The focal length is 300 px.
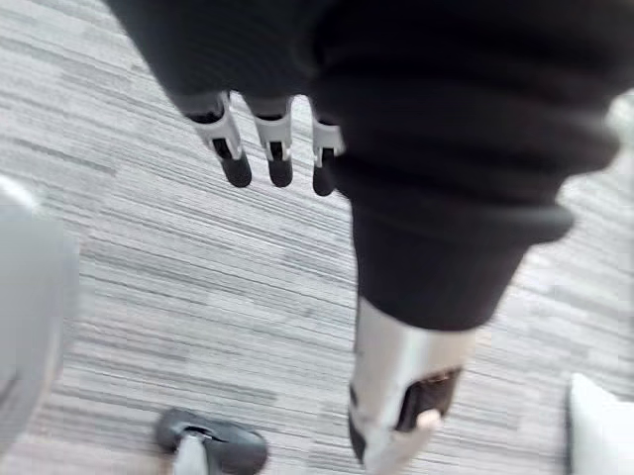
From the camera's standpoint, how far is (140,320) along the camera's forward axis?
496 millimetres

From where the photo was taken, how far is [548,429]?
0.684 m

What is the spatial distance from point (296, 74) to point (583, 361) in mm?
1015

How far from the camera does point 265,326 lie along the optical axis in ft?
1.798

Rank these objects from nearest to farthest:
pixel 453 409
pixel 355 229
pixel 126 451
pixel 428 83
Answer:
pixel 428 83, pixel 355 229, pixel 126 451, pixel 453 409

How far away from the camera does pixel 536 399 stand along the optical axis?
68.8 cm

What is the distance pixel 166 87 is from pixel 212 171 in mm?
541

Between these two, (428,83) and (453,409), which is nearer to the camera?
(428,83)

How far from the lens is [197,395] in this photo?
0.498m

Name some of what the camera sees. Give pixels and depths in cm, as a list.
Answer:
- white cushion (600, 431): 63.3 cm

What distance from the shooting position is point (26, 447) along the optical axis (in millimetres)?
421

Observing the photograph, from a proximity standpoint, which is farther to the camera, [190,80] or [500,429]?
[500,429]

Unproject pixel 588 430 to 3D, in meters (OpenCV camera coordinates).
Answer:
(0.591, 0.405, 0.646)

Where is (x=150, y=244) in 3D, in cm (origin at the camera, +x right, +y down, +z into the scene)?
(-29.9, -0.5, 51.9)

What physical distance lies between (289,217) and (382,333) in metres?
0.544

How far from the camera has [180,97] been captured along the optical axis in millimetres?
71

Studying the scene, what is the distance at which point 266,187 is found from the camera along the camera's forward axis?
0.596 meters

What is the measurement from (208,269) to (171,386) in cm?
19.8
